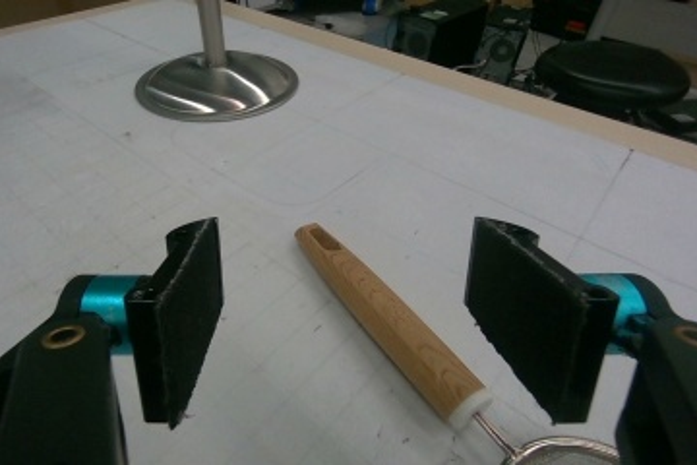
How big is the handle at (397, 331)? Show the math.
True size ≈ 11.8 cm
Edges: (300, 228), (473, 413)
Size in the image = sqrt((473 - 300)^2 + (413 - 228)^2) = 253 px
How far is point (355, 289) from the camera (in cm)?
19.1
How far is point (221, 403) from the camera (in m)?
0.167
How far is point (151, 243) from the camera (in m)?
0.234
